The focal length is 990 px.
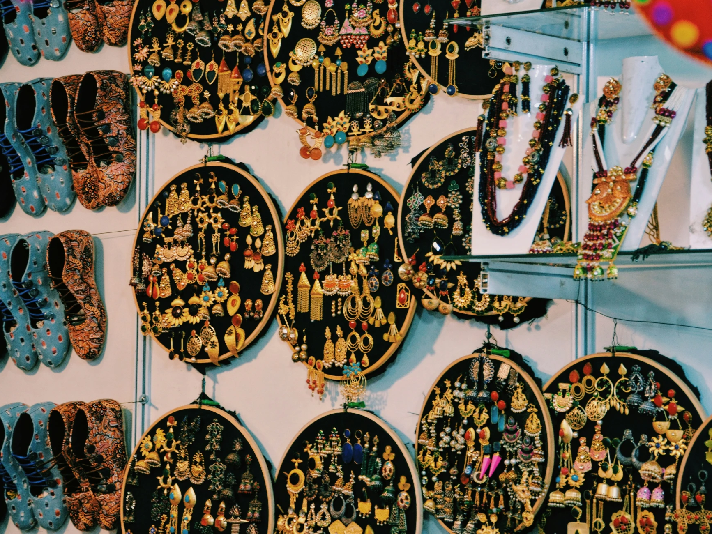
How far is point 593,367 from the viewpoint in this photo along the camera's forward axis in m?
2.08

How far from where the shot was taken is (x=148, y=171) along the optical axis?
295 cm

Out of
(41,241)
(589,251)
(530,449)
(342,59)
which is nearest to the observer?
(589,251)

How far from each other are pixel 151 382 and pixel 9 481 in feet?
1.90

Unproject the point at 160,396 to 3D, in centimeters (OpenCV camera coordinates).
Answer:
(-57, 38, 288)

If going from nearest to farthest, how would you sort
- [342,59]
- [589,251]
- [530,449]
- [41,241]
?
[589,251]
[530,449]
[342,59]
[41,241]

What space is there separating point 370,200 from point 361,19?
18.1 inches

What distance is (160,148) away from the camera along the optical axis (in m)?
2.93

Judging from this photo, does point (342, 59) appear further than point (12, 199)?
No

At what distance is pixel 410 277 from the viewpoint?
2.36 m

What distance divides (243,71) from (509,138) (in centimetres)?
99

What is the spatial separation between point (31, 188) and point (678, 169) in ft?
6.70

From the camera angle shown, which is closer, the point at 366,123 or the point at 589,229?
the point at 589,229

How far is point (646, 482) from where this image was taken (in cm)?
198

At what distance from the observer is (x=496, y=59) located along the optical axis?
6.59 feet

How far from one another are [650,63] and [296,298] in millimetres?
1115

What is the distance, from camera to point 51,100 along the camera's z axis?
305 centimetres

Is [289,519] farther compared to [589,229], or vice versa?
[289,519]

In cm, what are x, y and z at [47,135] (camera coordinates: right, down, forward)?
(-95, -40, 307)

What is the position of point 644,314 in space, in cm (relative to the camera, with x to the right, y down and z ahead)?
(61, 10, 207)

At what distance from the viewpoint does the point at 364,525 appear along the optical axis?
2395 millimetres

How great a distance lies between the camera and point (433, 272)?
2323 mm

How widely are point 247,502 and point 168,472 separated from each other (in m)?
0.29
